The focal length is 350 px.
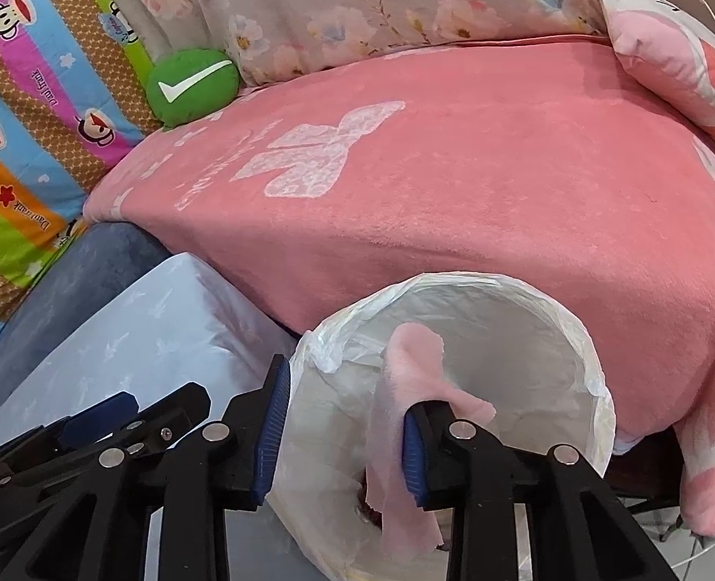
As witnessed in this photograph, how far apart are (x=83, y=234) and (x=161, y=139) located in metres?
0.422

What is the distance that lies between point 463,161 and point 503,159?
0.046 metres

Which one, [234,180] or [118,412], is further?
[234,180]

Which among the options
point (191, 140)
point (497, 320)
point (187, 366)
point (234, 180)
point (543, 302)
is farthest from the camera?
point (191, 140)

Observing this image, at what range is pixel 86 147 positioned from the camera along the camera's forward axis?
0.824m

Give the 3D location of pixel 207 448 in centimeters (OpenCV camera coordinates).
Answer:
(-3.5, 3.8, 7.1)

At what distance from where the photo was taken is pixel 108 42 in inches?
29.67

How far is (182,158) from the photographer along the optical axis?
73.1cm

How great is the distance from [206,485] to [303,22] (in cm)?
109.8

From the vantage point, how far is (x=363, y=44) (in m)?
0.804

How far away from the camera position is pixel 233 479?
6.7cm

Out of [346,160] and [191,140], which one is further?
[191,140]

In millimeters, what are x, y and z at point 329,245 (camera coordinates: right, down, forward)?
(-30, -49, 381)

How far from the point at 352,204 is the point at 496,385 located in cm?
25.4

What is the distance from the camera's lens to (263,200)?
0.431 metres

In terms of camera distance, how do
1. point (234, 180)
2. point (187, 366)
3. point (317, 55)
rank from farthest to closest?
1. point (317, 55)
2. point (234, 180)
3. point (187, 366)

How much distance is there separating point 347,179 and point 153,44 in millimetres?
1197

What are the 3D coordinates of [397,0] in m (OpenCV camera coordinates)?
(0.112, -0.710, 0.644)

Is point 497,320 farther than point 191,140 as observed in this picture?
No

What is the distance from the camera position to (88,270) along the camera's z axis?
67.6 centimetres

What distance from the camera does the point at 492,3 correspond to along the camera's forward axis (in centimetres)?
55.2

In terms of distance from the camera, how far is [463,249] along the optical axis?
295mm

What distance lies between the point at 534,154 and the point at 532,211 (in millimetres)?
99
